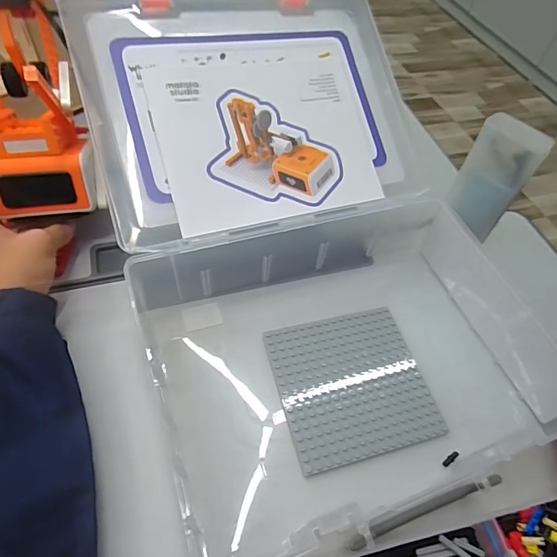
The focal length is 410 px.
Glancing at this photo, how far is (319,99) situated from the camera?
1.355 ft

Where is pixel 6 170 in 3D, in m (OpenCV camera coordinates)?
(-0.232, -0.092, 0.362)

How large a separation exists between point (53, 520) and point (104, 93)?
12.87 inches

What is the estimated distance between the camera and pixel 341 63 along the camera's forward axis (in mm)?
429

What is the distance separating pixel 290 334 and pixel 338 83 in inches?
10.22

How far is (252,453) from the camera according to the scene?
31.7 cm

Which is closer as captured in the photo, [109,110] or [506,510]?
[506,510]

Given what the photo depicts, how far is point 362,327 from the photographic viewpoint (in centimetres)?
38.5

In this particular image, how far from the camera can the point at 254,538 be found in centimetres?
28.2

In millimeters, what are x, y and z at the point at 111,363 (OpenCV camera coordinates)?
(-141, 73, 351)

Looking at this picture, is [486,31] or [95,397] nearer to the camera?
[95,397]

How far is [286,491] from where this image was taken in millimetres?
301

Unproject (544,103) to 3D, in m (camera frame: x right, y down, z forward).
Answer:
(1.136, -0.742, 1.737)

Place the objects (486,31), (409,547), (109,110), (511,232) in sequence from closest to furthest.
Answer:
(409,547) < (109,110) < (511,232) < (486,31)

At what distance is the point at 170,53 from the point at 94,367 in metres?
0.288

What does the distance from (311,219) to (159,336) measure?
17.4 cm

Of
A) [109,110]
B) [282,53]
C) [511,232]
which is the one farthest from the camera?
[511,232]

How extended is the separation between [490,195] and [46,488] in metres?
0.415

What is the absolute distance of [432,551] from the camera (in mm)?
276

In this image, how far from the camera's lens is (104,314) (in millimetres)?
378

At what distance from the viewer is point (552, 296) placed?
48.2cm

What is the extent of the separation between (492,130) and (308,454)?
1.007 feet

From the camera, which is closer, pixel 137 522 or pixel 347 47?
pixel 137 522
